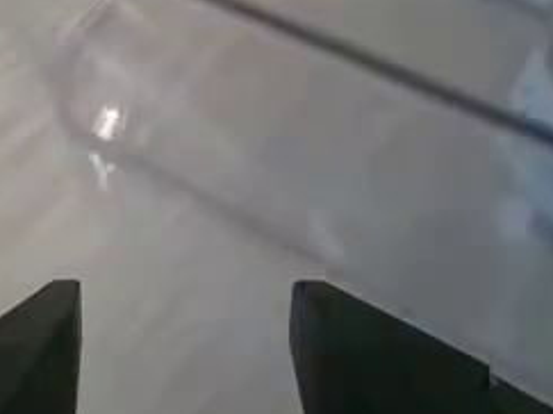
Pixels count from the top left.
the point at (285, 35) depth estimate - 20cm
spatial distance the point at (242, 267) to the point at (35, 192) - 5cm
the point at (233, 169) / the point at (285, 35) distance - 4cm
